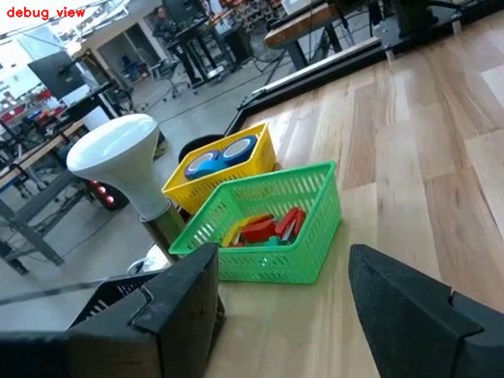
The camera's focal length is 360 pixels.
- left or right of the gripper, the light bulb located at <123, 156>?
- left
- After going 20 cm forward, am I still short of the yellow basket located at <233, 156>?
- yep
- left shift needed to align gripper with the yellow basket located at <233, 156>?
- yep
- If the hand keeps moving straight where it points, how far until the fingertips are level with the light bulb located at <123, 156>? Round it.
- 22 cm
